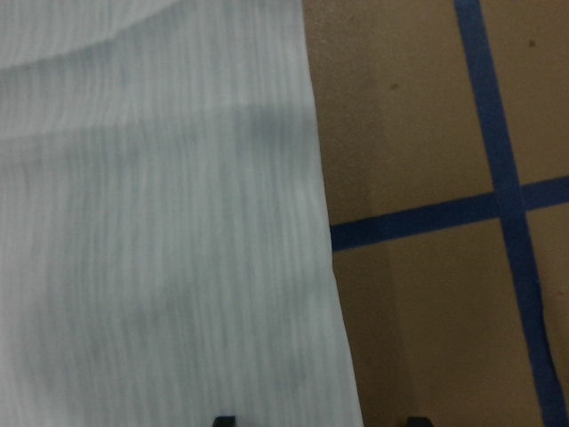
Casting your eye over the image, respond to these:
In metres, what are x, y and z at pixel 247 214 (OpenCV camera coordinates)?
(-0.014, 0.001, 0.152)

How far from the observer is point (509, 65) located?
0.156 m

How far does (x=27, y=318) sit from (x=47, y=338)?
11 millimetres

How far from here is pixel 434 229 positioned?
0.155 meters

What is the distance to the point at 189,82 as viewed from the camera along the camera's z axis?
15.4 cm

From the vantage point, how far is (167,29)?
15.5 cm

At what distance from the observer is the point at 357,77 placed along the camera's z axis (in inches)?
6.16

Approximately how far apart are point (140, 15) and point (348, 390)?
0.160 metres

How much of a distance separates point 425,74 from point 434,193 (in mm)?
45

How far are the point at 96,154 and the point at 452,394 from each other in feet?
0.524

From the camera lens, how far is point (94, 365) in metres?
0.151

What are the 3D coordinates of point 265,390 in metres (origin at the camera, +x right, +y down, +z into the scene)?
(-0.007, 0.065, 0.150)

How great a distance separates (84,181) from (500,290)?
161 mm

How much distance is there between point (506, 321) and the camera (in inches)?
6.04

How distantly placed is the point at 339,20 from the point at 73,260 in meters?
0.134

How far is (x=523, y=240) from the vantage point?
0.154 m

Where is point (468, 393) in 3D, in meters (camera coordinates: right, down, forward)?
(0.068, 0.068, 0.153)

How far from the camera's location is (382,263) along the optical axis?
0.155m
